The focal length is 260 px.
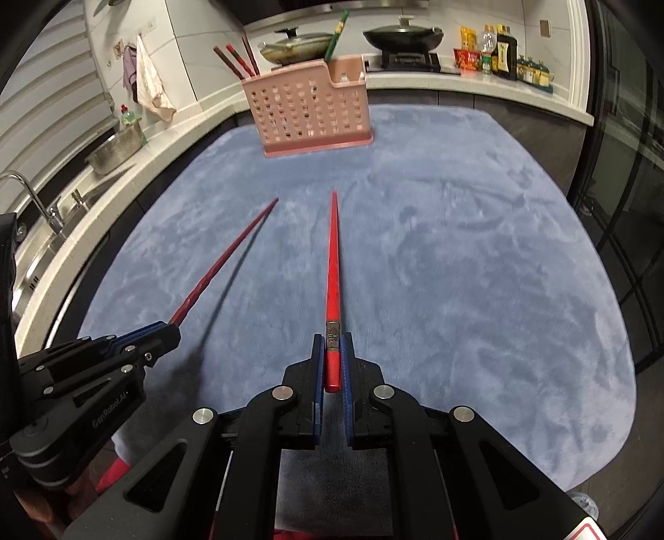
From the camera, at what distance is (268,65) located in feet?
3.227

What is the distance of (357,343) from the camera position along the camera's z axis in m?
0.176

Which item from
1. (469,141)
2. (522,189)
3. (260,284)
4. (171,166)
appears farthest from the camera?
(171,166)

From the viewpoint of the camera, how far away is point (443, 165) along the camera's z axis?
299mm

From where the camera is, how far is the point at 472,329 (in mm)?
164

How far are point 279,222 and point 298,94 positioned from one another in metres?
0.206

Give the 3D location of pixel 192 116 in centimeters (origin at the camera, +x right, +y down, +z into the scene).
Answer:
(-52.5, -60.3, 70.9)

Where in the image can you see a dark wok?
(403, 37)

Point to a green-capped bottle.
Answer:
(128, 118)

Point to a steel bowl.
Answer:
(118, 147)

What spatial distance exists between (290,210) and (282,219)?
1.5 cm

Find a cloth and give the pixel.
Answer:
[151,90]

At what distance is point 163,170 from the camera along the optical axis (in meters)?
0.477

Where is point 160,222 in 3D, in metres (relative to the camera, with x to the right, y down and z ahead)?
(-0.287, -0.094, 0.348)

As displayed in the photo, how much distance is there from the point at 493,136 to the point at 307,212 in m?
0.383

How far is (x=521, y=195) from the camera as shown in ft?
0.794

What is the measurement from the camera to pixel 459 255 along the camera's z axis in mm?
205

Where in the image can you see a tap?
(37, 204)

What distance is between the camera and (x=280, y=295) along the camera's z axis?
213mm

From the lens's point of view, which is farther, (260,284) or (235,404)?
(260,284)

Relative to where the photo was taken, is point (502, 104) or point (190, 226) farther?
point (502, 104)

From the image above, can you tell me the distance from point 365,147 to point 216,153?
345 mm
